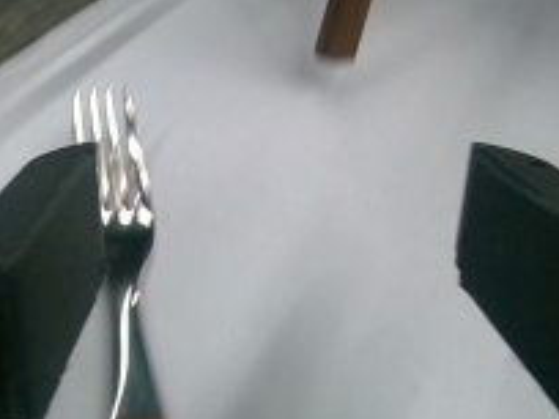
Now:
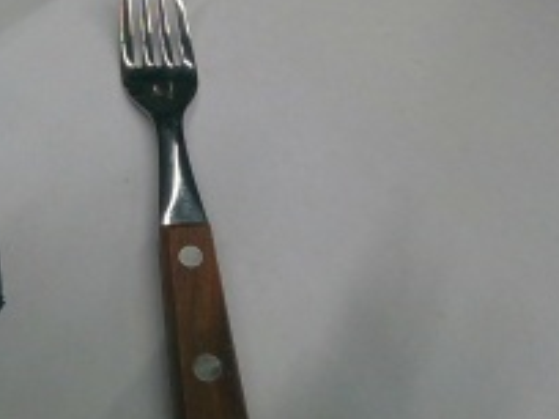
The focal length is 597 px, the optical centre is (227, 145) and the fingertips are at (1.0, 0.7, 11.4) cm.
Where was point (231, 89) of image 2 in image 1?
[188, 233]
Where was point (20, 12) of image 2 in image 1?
out of view
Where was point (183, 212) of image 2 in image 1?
[135, 403]
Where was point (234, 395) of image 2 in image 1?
out of view
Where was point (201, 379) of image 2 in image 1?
out of view
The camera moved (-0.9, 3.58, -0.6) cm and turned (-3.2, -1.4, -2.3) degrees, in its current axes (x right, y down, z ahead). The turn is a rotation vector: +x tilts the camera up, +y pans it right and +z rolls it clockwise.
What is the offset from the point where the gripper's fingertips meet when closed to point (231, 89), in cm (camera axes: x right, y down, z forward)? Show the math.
Same point in image 1: (188, 233)
Lens distortion: small
Without the rotation = (188, 233) rotated by (3.2, 1.4, 2.3) degrees = (200, 198)
Shift in y = 198 − 89 = 109 px
Pixels from centre = 198 − 145 = 53 px
Depth = (focal length × move down − pixels from centre × move ahead) ÷ shift = (597 × 3.58 − 53 × (-0.6)) ÷ 109 = (2137.26 − (-31.8)) ÷ 109 = 2169.06 ÷ 109 = 19.9 cm
Right of the camera = (x − centre x) × depth ÷ focal length = (231 − 227) × 19.9 ÷ 597 = 0.1 cm
Down from the camera = (y − centre y) × depth ÷ focal length = (89 − 145) × 19.9 ÷ 597 = -1.9 cm
Offset = (right, down, depth) − fingertips = (0.1, -1.9, 19.9) − (1.0, 0.7, 11.4) = (-0.9, -2.6, 8.5) cm
Would the fingertips close on that exact spot? no
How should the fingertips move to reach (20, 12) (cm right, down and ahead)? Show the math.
Same point in image 1: out of view, so can't triangulate
Depth by eye ≈ 20.7 cm
Right of the camera = (x − centre x) × depth ÷ focal length = (20 − 227) × 20.7 ÷ 597 = -7.2 cm
Down from the camera = (y − centre y) × depth ÷ focal length = (12 − 145) × 20.7 ÷ 597 = -4.6 cm
Offset = (right, down, depth) − fingertips = (-7.2, -4.6, 20.7) − (1.0, 0.7, 11.4) = (-8.2, -5.3, 9.3) cm
Would the fingertips close on that exact spot? no
